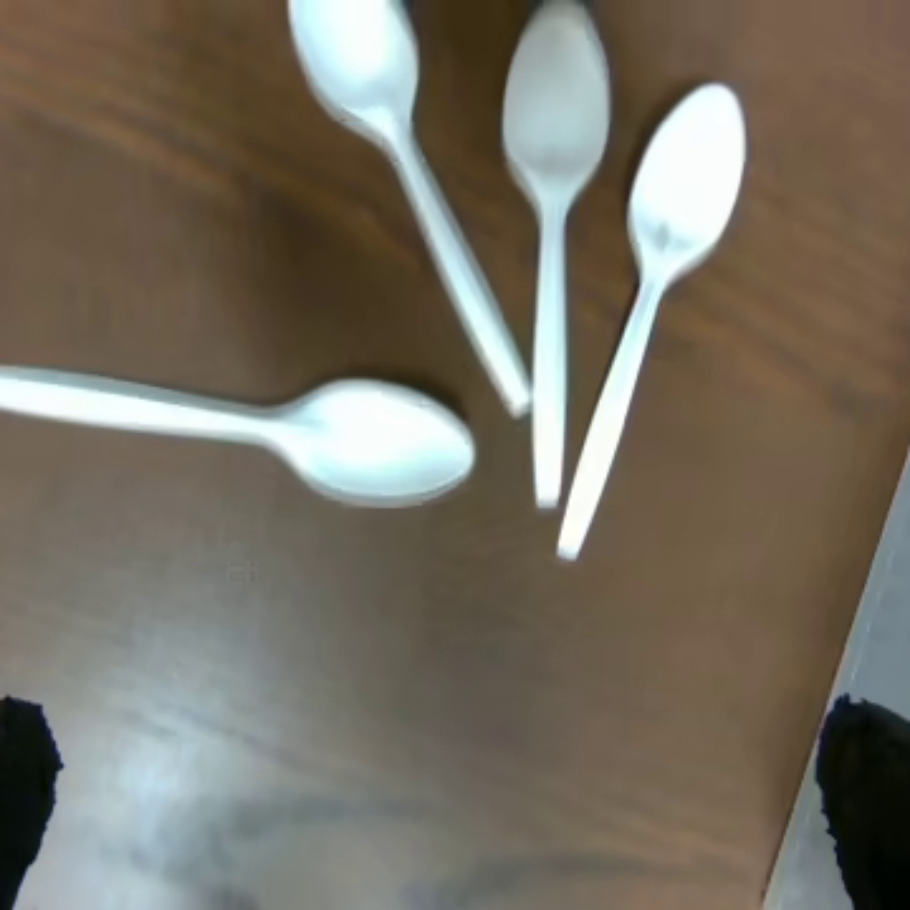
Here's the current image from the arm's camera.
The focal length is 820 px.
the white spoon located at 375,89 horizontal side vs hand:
left
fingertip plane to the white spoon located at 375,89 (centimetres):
23.1
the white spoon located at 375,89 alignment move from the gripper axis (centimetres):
left by 1.8 / up by 6.1
